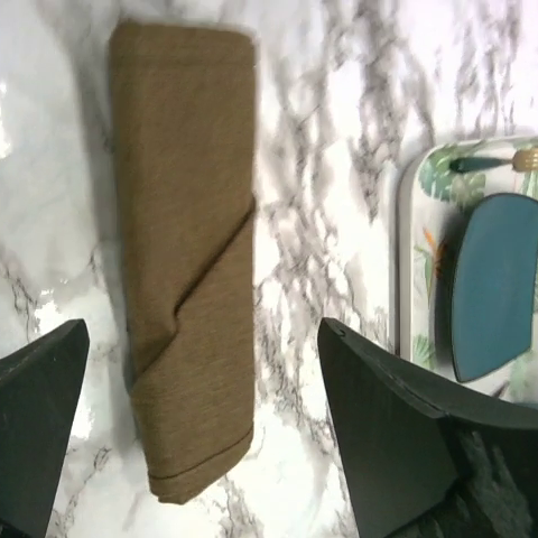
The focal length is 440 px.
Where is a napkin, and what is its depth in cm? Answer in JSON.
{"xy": [188, 224], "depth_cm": 22.6}
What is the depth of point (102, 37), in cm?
21.7
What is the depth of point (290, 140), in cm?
29.7
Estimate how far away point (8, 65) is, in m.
0.196
